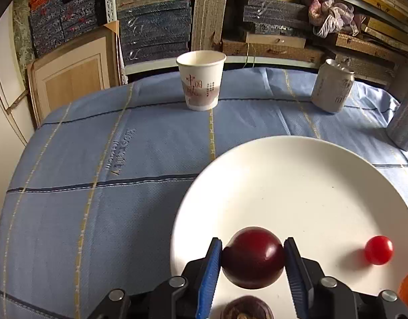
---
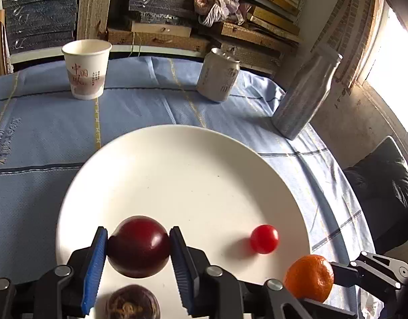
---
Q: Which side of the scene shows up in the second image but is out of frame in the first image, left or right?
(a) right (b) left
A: (a)
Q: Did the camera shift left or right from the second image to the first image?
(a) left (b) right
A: (a)
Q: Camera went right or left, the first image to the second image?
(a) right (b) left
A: (a)
